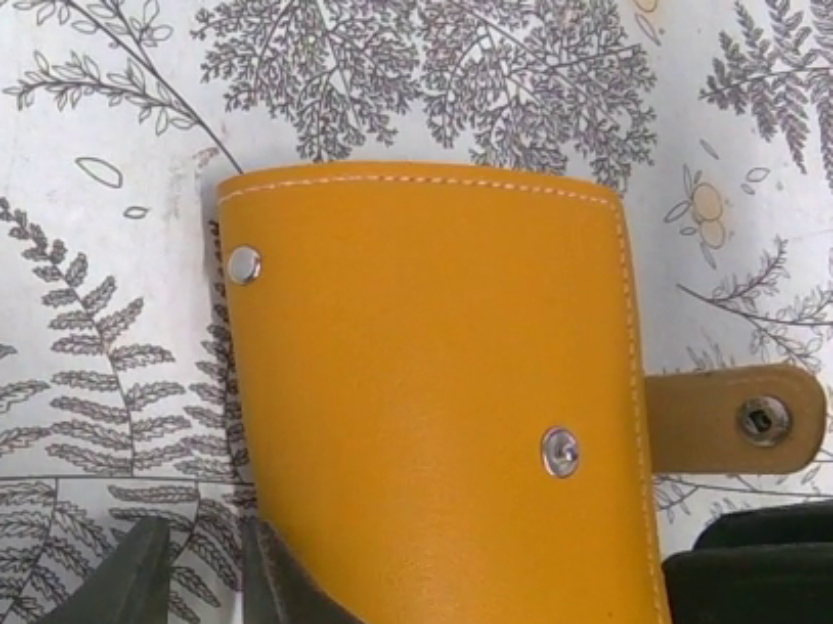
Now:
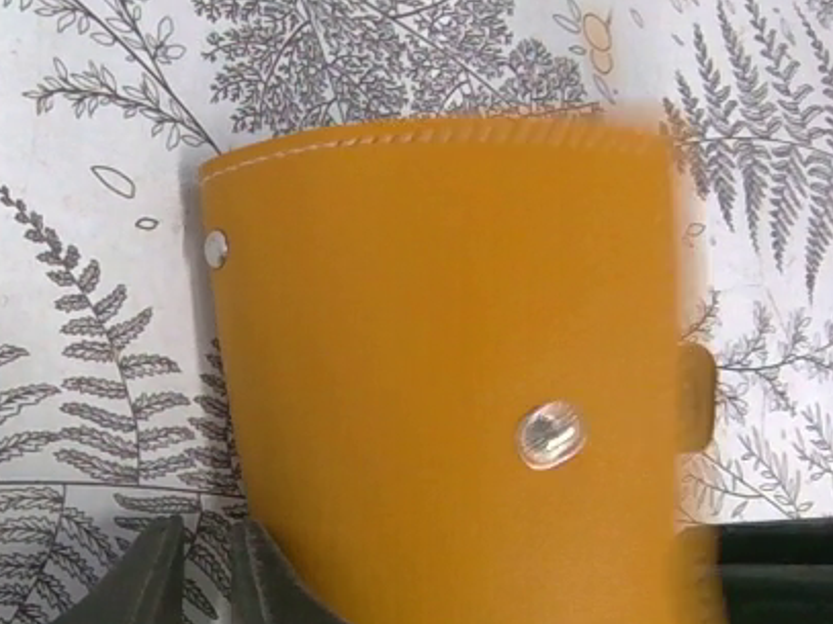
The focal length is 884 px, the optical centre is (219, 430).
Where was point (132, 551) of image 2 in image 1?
[116, 553]
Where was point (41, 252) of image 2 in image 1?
[27, 249]
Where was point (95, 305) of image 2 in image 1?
[83, 299]
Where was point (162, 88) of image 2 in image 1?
[149, 73]
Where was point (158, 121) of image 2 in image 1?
[145, 107]
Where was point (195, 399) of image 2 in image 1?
[191, 388]
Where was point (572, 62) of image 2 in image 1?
[609, 3]
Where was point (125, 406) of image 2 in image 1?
[118, 397]
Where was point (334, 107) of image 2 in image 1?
[336, 76]
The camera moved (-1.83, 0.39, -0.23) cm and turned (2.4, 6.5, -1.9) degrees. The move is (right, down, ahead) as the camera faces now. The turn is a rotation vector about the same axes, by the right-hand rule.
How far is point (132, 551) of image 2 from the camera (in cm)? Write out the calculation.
Same point in image 1: (116, 553)
Lens distortion: small
With the camera's turn undone = (116, 553) rotated by (-2.4, -6.5, 1.9) degrees = (7, 589)
Shift in x = 7 - 132 = -125 px
Pixels from centre = 7 - 219 = -212 px
Depth = (focal length · move right - pixels from centre · move ahead) / shift = (884 · (-1.83) - (-212) · (-0.23)) / (-125) = (-1617.72 - 48.76) / (-125) = -1666.48 / (-125) = 13.3 cm
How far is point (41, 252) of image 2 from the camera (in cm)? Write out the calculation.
Same point in image 1: (27, 249)
Lens distortion: small
With the camera's turn undone = (27, 249) rotated by (-2.4, -6.5, 1.9) degrees = (-73, 274)
Shift in x = -73 - 41 = -114 px
Pixels from centre = -73 - 219 = -292 px
Depth = (focal length · move right - pixels from centre · move ahead) / shift = (884 · (-1.83) - (-292) · (-0.23)) / (-114) = (-1617.72 - 67.16) / (-114) = -1684.88 / (-114) = 14.8 cm
